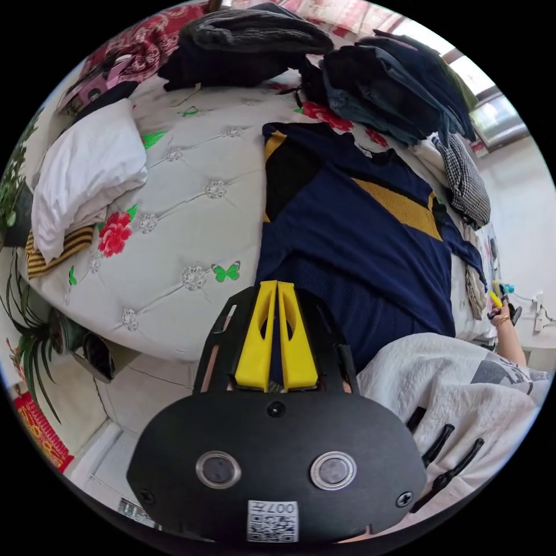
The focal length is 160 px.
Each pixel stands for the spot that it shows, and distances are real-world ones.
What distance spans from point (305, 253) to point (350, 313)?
0.107 metres

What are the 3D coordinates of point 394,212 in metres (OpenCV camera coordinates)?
(0.230, -0.140, 0.259)

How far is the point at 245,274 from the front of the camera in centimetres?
20.0

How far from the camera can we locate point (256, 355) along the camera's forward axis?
0.069m

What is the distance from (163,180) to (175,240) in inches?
4.36

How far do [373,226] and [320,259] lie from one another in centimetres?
12.2

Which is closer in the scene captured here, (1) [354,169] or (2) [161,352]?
(2) [161,352]

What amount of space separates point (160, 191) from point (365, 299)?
35.1 cm

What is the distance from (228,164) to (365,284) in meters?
0.278

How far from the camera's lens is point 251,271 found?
0.202 metres

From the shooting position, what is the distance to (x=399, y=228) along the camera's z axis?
0.829 ft

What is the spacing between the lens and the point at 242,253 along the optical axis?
0.661 feet

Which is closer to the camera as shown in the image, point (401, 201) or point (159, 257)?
point (159, 257)

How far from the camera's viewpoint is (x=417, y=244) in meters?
0.259

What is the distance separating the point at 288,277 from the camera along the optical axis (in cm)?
20.2

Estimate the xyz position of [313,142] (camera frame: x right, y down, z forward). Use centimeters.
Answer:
(6.0, -24.8, 22.0)

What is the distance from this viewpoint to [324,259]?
0.685 ft

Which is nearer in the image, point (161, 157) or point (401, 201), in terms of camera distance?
point (161, 157)

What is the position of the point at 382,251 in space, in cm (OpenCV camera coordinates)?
(17.0, -5.3, 23.4)

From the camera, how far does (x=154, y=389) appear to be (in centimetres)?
76.8

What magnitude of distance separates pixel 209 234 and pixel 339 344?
193mm
